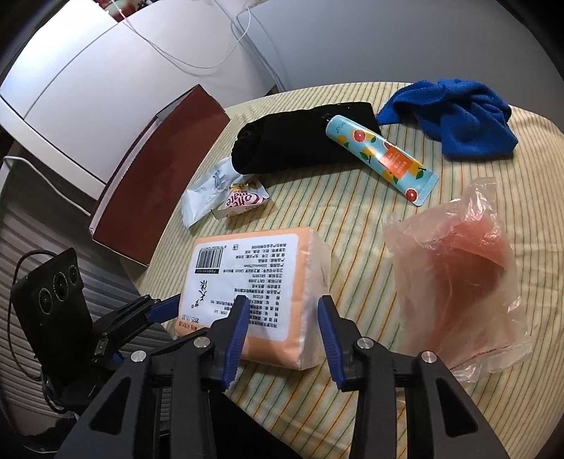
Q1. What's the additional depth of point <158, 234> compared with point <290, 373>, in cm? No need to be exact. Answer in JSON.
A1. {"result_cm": 16}

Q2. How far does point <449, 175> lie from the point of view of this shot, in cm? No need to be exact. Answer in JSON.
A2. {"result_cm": 14}

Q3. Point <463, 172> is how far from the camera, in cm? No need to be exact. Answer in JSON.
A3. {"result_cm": 13}

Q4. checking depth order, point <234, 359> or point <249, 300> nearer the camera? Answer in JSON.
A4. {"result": "point <234, 359>"}

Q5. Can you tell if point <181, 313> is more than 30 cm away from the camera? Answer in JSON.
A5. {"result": false}

